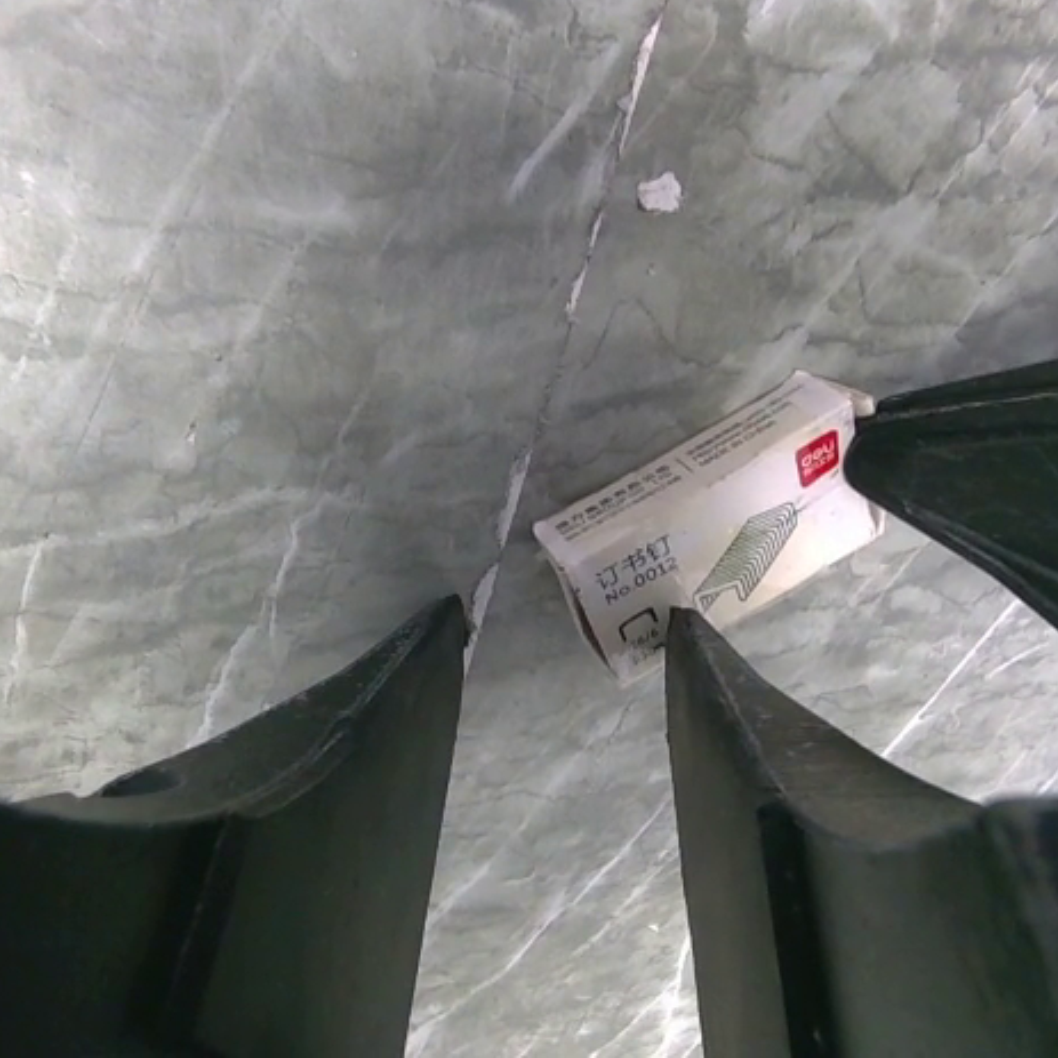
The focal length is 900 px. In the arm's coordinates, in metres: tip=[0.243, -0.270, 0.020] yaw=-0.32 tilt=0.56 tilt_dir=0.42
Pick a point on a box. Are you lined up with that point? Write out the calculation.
Box: pixel (746, 510)
Where the gripper would land: (562, 621)
Error right in the picture ≈ 0.029 m
Error up in the picture ≈ 0.018 m
Picture right, in the arm's axes = (cos(yaw), sin(yaw)) = (cos(-0.32), sin(-0.32)) = (0.949, -0.315)
Picture up, in the arm's axes = (-sin(yaw), cos(yaw)) = (0.315, 0.949)
Move = error right × picture right + error up × picture up = 0.029 × (0.949, -0.315) + 0.018 × (0.315, 0.949) = (0.033, 0.008) m
New position = tip + move = (0.243, -0.270) + (0.033, 0.008) = (0.276, -0.262) m
Length of the move = √(0.033² + 0.008²) = 0.034 m
Lined up (within 0.02 m)? 0.034 ≥ 0.02, so no
